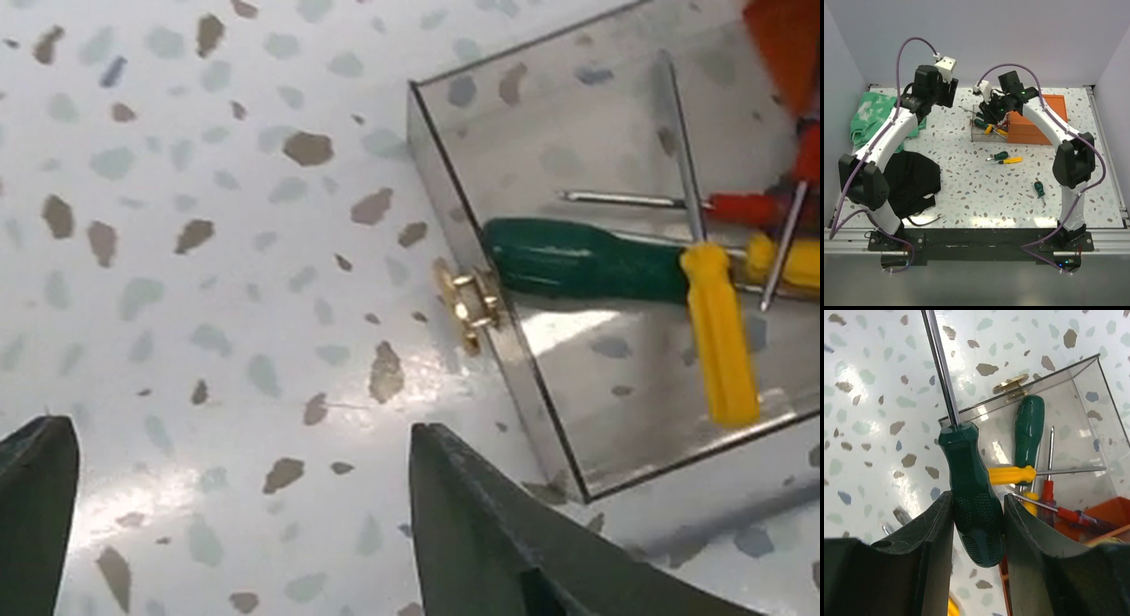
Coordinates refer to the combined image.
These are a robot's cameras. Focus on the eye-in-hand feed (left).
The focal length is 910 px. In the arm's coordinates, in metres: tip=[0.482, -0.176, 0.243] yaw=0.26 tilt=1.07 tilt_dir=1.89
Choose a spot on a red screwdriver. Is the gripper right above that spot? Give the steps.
Red screwdriver: pixel (816, 143)
Spot straight below the gripper: (320, 474)
Error right in the picture ≈ 0.194 m
Error up in the picture ≈ 0.123 m
Picture right, in the arm's axes = (cos(yaw), sin(yaw)) = (cos(0.26), sin(0.26)) = (0.966, 0.257)
Picture up, in the arm's axes = (-sin(yaw), cos(yaw)) = (-0.257, 0.966)
Move = error right × picture right + error up × picture up = 0.194 × (0.966, 0.257) + 0.123 × (-0.257, 0.966) = (0.156, 0.169) m
New position = tip + move = (0.482, -0.176) + (0.156, 0.169) = (0.638, -0.007) m
Distance to move = √(0.156² + 0.169²) = 0.230 m
Lined up (within 0.02 m)? 0.230 ≥ 0.02, so no
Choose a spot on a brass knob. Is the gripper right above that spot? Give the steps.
Brass knob: pixel (467, 301)
Spot straight below the gripper: (320, 474)
Error right in the picture ≈ 0.058 m
Error up in the picture ≈ 0.062 m
Picture right, in the arm's axes = (cos(yaw), sin(yaw)) = (cos(0.26), sin(0.26)) = (0.966, 0.257)
Picture up, in the arm's axes = (-sin(yaw), cos(yaw)) = (-0.257, 0.966)
Move = error right × picture right + error up × picture up = 0.058 × (0.966, 0.257) + 0.062 × (-0.257, 0.966) = (0.040, 0.075) m
New position = tip + move = (0.482, -0.176) + (0.040, 0.075) = (0.522, -0.101) m
Distance to move = √(0.040² + 0.075²) = 0.085 m
Lined up (within 0.02 m)? 0.085 ≥ 0.02, so no
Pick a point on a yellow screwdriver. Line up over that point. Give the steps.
Yellow screwdriver: pixel (718, 340)
Spot straight below the gripper: (320, 474)
Error right in the picture ≈ 0.144 m
Error up in the picture ≈ 0.044 m
Picture right, in the arm's axes = (cos(yaw), sin(yaw)) = (cos(0.26), sin(0.26)) = (0.966, 0.257)
Picture up, in the arm's axes = (-sin(yaw), cos(yaw)) = (-0.257, 0.966)
Move = error right × picture right + error up × picture up = 0.144 × (0.966, 0.257) + 0.044 × (-0.257, 0.966) = (0.128, 0.080) m
New position = tip + move = (0.482, -0.176) + (0.128, 0.080) = (0.610, -0.096) m
Distance to move = √(0.128² + 0.080²) = 0.151 m
Lined up before the move (within 0.02 m)? 0.151 ≥ 0.02, so no
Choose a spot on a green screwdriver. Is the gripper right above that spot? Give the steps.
Green screwdriver: pixel (579, 261)
Spot straight below the gripper: (320, 474)
Error right in the picture ≈ 0.102 m
Error up in the picture ≈ 0.079 m
Picture right, in the arm's axes = (cos(yaw), sin(yaw)) = (cos(0.26), sin(0.26)) = (0.966, 0.257)
Picture up, in the arm's axes = (-sin(yaw), cos(yaw)) = (-0.257, 0.966)
Move = error right × picture right + error up × picture up = 0.102 × (0.966, 0.257) + 0.079 × (-0.257, 0.966) = (0.078, 0.103) m
New position = tip + move = (0.482, -0.176) + (0.078, 0.103) = (0.560, -0.073) m
Distance to move = √(0.078² + 0.103²) = 0.129 m
Lined up (within 0.02 m)? 0.129 ≥ 0.02, so no
